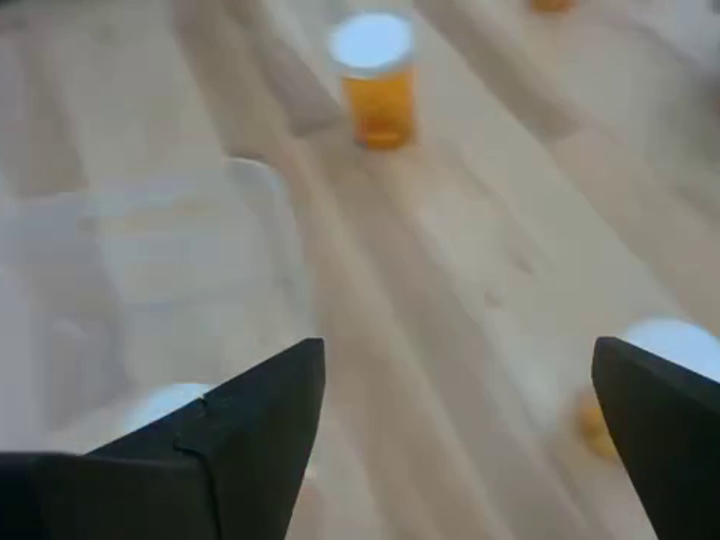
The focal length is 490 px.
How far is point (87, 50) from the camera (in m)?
0.379
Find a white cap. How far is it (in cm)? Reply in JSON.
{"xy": [371, 39], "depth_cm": 25.7}
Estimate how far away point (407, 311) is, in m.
0.254
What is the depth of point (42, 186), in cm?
31.5
